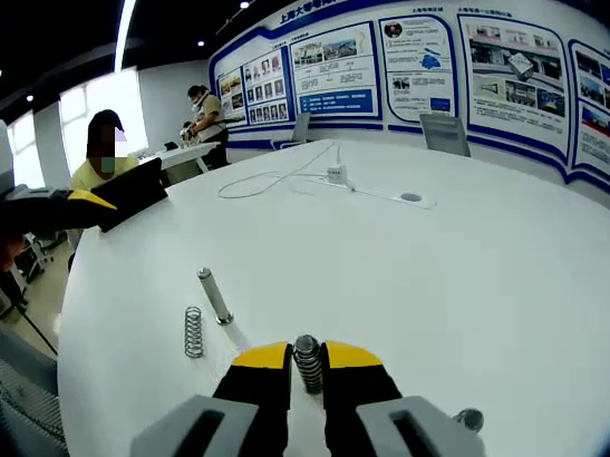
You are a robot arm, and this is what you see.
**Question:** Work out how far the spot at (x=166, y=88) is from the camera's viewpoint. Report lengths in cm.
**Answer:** 343.1 centimetres

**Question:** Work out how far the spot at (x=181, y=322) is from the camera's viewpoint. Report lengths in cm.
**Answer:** 19.5 centimetres

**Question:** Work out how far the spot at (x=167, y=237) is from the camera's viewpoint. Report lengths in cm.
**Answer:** 36.1 centimetres

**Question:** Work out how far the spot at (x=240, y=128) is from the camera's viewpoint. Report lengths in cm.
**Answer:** 380.7 centimetres

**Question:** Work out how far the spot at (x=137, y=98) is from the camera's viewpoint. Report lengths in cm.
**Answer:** 309.5 centimetres

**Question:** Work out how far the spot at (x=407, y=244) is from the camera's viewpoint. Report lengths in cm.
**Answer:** 27.5 centimetres

